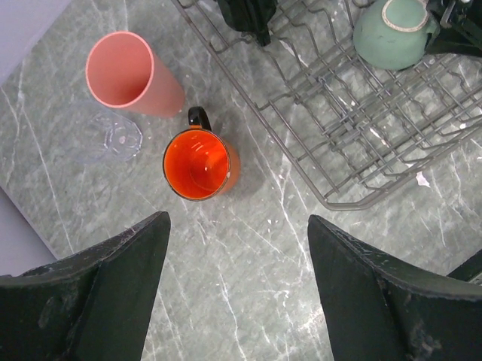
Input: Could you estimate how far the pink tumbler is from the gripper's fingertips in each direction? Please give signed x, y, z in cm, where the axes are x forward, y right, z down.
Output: (25.1, -15.4, -16.1)
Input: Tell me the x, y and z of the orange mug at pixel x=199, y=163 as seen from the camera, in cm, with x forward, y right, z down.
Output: (44.5, -6.0, -2.9)
